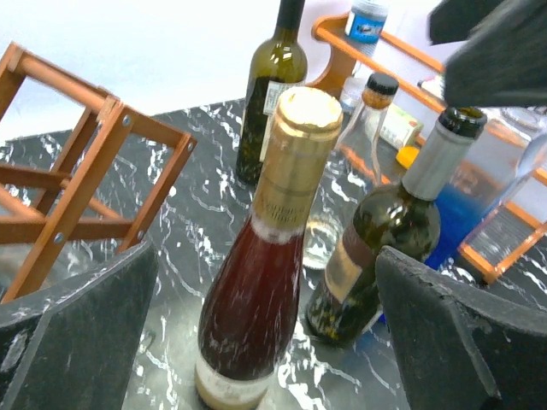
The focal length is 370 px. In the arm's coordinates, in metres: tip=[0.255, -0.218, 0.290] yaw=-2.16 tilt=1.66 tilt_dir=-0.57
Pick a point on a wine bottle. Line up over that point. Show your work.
Wine bottle: at (249, 311)
Going straight down, the gripper lands: below the image
Error right in the image: about 0.007 m
Error up in the image: about 0.023 m
Image right, in the arm's axes = (cos(yaw), sin(yaw)) = (cos(-2.16), sin(-2.16)) = (-0.556, -0.831)
Image up, in the arm's axes = (-sin(yaw), cos(yaw)) = (0.831, -0.556)
Move = error right * image right + error up * image up = 0.007 * (-0.556, -0.831) + 0.023 * (0.831, -0.556) = (0.015, -0.019) m
Goal = tip + move = (0.255, -0.218) + (0.015, -0.019) = (0.270, -0.237) m
Length of the move = sqrt(0.015^2 + (-0.019)^2) = 0.024 m
Lined up to begin with (within 0.02 m)? 0.024 >= 0.02, so no
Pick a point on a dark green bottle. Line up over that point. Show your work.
Dark green bottle: at (395, 221)
Going straight down, the gripper lands: below the image
Error right in the image: about 0.118 m
Error up in the image: about 0.106 m
Image right, in the arm's axes = (cos(yaw), sin(yaw)) = (cos(-2.16), sin(-2.16)) = (-0.556, -0.831)
Image up, in the arm's axes = (-sin(yaw), cos(yaw)) = (0.831, -0.556)
Move = error right * image right + error up * image up = 0.118 * (-0.556, -0.831) + 0.106 * (0.831, -0.556) = (0.022, -0.157) m
Goal = tip + move = (0.255, -0.218) + (0.022, -0.157) = (0.277, -0.375) m
Length of the move = sqrt(0.022^2 + (-0.157)^2) = 0.159 m
Lined up to begin with (within 0.02 m)? 0.159 >= 0.02, so no
